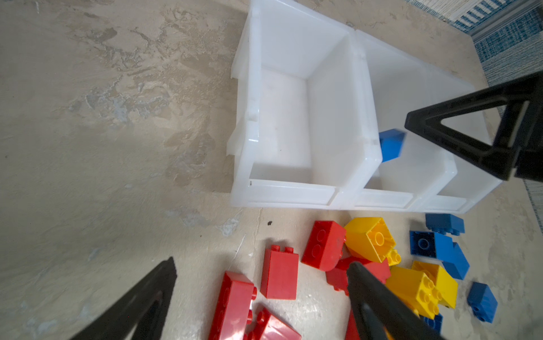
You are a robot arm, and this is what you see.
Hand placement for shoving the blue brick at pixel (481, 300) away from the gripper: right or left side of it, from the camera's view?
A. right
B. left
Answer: B.
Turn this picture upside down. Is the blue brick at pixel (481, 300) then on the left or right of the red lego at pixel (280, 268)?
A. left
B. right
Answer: A.
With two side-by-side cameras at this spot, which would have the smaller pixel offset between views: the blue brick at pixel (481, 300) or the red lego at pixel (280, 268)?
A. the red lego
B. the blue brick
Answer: B.
